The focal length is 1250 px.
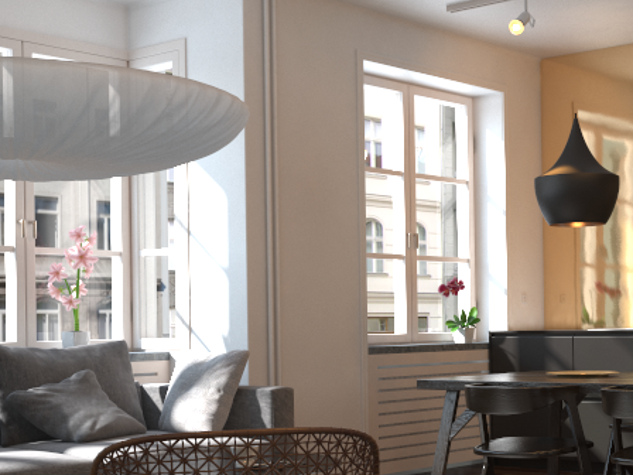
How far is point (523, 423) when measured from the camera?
25.9 ft

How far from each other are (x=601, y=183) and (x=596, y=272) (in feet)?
8.79

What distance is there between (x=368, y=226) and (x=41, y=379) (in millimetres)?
46913

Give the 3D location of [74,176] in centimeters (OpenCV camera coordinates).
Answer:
(-79, -20, 420)

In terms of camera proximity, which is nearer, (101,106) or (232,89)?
(101,106)

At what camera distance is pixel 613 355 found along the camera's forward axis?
748 cm

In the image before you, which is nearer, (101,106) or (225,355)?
(101,106)

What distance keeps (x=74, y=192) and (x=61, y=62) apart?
5282 centimetres

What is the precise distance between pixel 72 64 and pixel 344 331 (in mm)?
3972

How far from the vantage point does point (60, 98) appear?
3394 mm

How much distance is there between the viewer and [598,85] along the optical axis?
8.45m

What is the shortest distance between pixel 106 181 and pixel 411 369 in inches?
1941

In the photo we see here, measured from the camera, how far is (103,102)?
136 inches

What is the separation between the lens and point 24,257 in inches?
267

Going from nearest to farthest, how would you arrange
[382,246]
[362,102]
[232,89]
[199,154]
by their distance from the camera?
[199,154] < [232,89] < [362,102] < [382,246]

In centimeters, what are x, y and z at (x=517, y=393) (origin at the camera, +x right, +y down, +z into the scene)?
(85, 66, 518)

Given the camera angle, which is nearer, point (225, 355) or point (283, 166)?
point (225, 355)

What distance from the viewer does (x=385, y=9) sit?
7413 mm

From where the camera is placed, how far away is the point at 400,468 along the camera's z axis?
741 cm

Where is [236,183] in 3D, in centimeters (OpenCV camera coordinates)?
(-42, -28, 669)

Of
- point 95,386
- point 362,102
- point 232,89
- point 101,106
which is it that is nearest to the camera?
point 101,106

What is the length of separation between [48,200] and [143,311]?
36.8 meters

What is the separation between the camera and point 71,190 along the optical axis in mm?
55252
